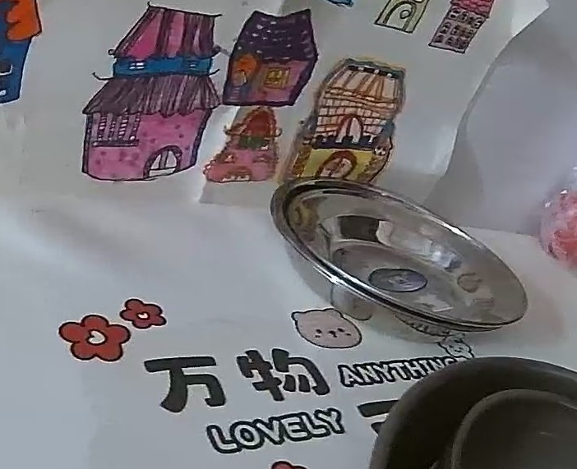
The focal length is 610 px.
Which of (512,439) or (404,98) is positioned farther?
(404,98)

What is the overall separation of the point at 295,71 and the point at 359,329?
175 mm

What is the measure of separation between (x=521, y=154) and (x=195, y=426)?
423mm

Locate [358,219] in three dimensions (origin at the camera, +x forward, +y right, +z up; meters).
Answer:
(0.426, 0.048, 0.011)

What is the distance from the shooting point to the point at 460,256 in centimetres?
42.4

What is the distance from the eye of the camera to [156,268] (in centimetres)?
33.1

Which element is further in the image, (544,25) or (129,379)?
(544,25)

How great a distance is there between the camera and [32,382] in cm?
23.2

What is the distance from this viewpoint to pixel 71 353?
0.254m

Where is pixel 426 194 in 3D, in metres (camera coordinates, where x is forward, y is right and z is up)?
(0.498, 0.112, 0.035)

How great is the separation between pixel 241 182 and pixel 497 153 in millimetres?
244

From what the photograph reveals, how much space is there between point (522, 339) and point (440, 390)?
241mm

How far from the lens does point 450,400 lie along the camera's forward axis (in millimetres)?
191

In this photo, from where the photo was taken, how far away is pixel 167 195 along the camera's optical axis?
0.401 m

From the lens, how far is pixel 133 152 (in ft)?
1.237

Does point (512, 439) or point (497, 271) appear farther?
point (497, 271)

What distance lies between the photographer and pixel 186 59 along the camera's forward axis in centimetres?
35.5

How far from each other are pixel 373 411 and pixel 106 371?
0.128 m

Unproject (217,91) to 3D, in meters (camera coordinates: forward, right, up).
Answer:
(0.374, -0.045, 0.090)

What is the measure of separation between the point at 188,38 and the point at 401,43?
155mm

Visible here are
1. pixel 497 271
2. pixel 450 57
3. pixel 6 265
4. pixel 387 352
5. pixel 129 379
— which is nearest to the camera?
pixel 129 379

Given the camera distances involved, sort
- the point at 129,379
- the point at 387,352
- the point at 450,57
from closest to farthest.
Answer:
the point at 129,379 < the point at 387,352 < the point at 450,57

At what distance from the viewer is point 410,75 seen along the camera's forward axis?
1.444 feet
